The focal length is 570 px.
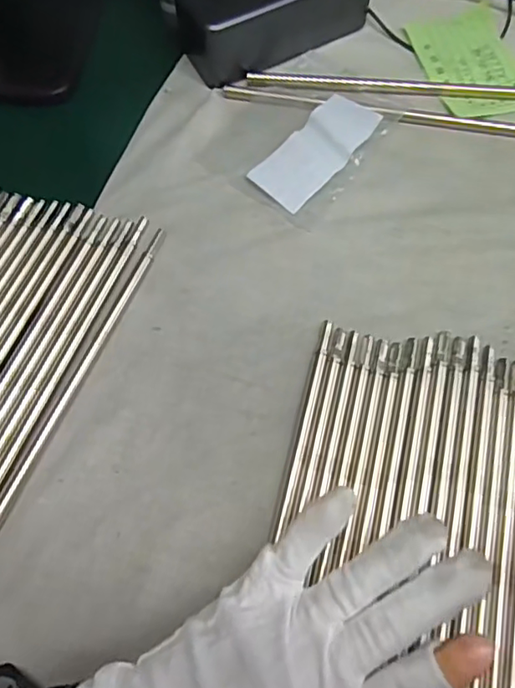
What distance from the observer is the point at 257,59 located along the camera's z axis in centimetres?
38.7

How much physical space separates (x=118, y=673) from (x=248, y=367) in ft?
0.503

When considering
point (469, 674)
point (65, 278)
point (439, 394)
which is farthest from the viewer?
point (65, 278)

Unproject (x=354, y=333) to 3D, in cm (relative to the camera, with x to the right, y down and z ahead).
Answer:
(5.4, -0.6, 31.4)

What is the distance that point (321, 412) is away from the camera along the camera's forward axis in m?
0.296

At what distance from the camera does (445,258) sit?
33.3 centimetres

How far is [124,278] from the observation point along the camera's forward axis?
1.089 ft

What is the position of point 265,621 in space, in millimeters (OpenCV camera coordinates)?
(3, 109, 225)

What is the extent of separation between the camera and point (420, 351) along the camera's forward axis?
309 millimetres

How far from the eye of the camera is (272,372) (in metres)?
0.312

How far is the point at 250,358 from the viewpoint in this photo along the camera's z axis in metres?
0.315

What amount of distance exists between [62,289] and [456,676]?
0.883 ft

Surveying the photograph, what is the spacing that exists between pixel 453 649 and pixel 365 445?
0.097m

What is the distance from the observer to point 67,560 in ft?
0.907

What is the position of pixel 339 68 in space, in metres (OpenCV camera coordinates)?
(0.058, -0.195, 0.394)

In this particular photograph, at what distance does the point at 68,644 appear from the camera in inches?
10.42

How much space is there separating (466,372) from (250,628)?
6.69 inches

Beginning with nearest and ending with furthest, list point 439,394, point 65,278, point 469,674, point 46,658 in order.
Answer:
point 469,674 → point 46,658 → point 439,394 → point 65,278

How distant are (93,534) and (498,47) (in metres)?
0.410

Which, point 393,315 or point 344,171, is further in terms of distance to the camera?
point 344,171

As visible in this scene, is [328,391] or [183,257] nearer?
[328,391]

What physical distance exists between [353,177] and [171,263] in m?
0.125
